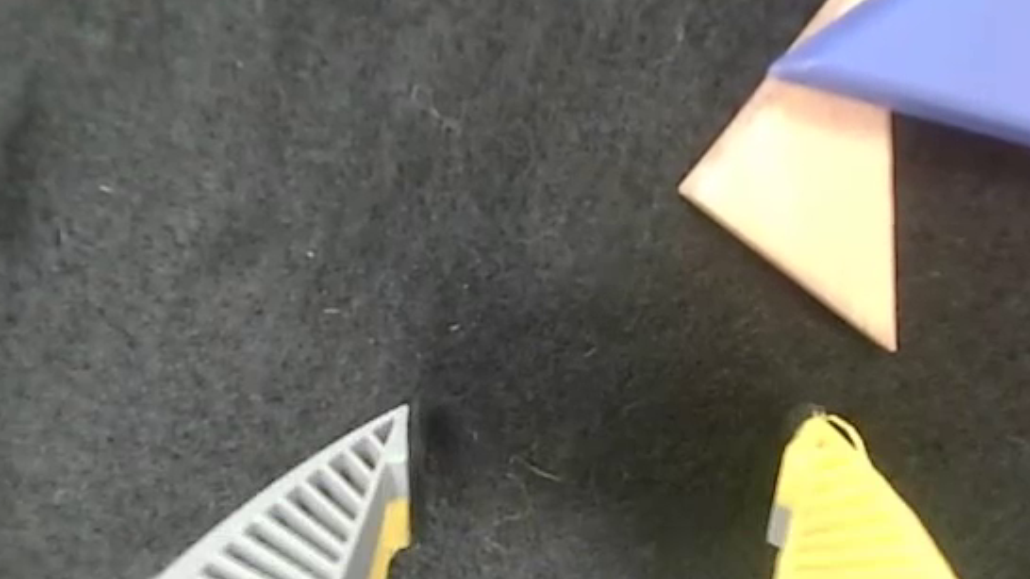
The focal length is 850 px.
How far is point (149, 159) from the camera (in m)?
0.12
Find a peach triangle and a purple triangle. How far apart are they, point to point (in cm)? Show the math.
Peach triangle: at (812, 212), depth ≈ 11.3 cm
Purple triangle: at (974, 23), depth ≈ 10.0 cm
Difference across the image ≈ 2.5 cm
Depth difference = 11.3 - 10.0 = 1.3 cm
Total distance = sqrt(difference across the image^2 + depth difference^2) = sqrt(2.5^2 + 1.3^2) = 2.8 cm
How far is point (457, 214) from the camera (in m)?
0.12
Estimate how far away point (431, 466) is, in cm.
13.2
